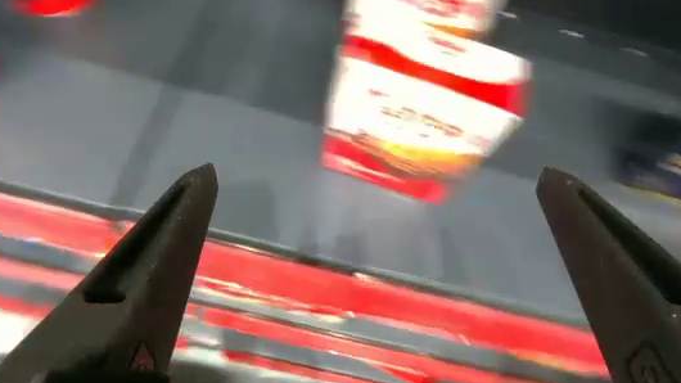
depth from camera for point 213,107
395 mm.

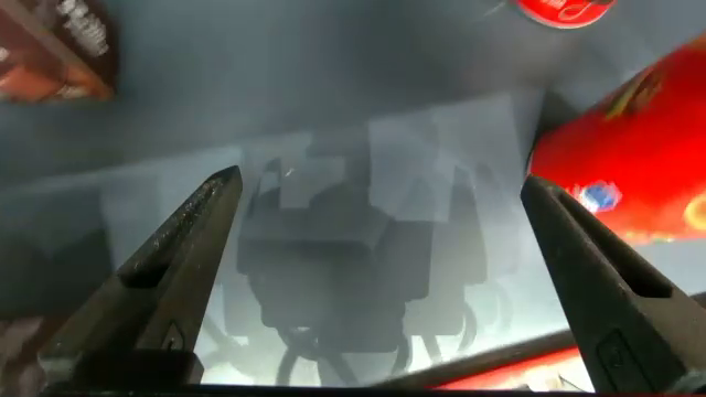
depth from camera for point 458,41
208 mm.

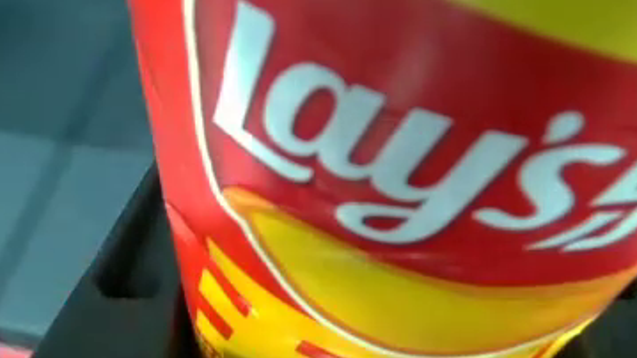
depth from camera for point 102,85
425 mm.

